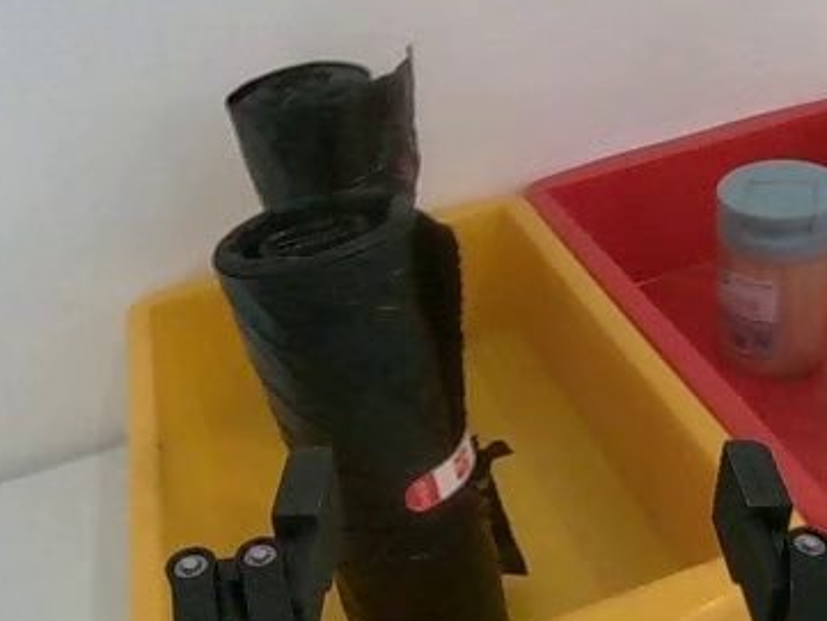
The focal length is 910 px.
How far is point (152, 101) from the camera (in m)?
0.363
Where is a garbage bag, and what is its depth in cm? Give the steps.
Position in the image: (367, 402)
Edges: (265, 390), (463, 341)
Size in pixels = √((463 - 265)² + (390 - 341)²) = 204 px
Physical size ≈ 5.0 cm
Depth = focal length · physical size / size in pixels = 910 · 5.0 / 204 = 22.3 cm
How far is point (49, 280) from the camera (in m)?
0.388
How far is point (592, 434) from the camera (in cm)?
37.9
